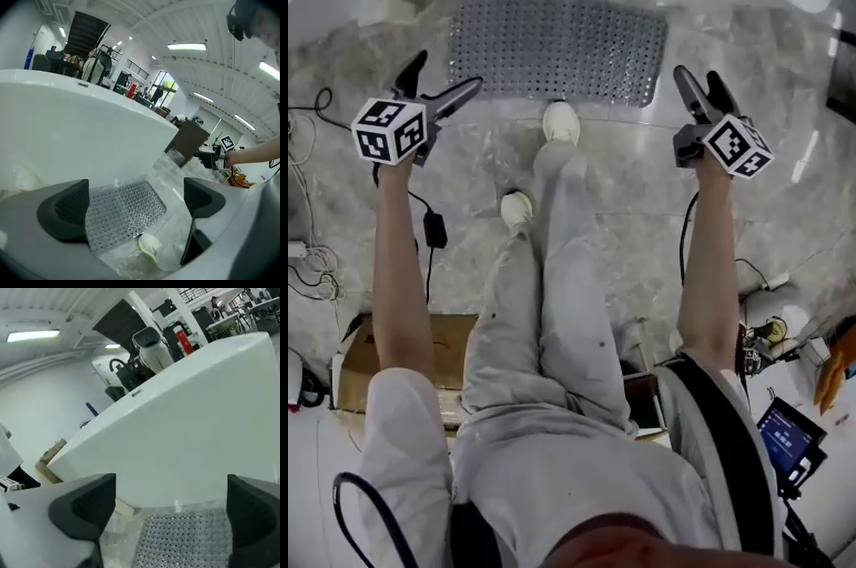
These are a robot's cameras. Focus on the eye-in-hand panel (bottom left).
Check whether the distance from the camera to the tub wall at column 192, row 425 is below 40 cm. yes
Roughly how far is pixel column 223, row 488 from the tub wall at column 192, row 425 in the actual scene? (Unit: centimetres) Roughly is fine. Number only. 34
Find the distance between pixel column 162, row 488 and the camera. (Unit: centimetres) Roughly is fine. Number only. 52
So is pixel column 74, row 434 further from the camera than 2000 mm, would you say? yes
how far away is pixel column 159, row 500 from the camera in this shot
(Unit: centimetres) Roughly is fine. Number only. 60
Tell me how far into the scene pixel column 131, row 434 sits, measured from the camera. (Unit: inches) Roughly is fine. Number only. 15
